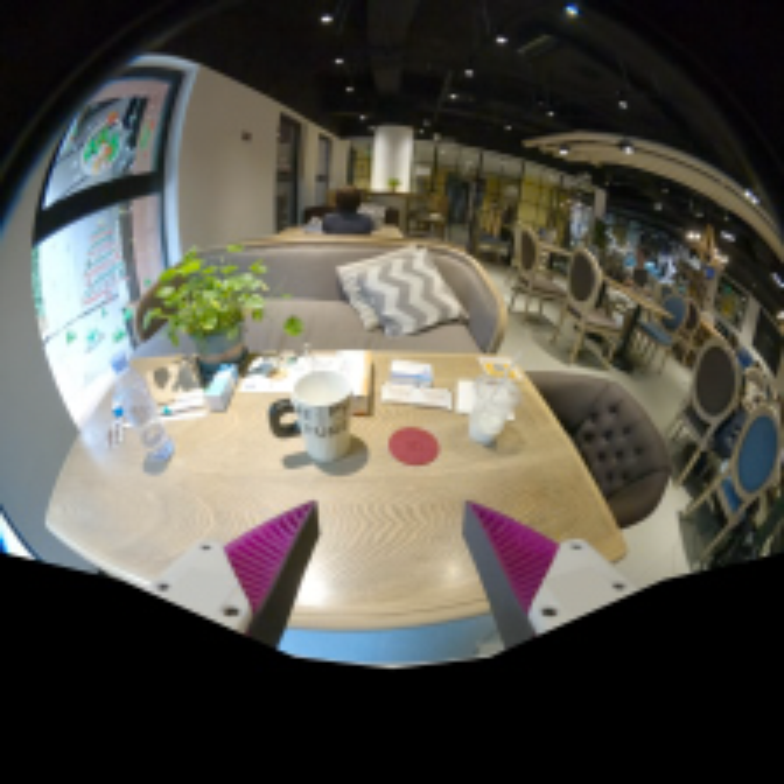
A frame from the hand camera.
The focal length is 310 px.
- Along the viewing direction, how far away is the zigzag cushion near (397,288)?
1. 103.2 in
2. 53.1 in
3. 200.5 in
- 2
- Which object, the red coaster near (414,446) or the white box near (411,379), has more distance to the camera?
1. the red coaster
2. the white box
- 2
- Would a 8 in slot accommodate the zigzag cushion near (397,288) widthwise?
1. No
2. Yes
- 1
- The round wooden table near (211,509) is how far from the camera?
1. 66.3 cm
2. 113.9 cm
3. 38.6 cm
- 3
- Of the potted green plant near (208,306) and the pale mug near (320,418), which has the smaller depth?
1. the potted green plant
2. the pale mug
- 2
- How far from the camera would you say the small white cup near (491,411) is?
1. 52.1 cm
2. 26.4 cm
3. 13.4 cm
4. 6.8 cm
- 1
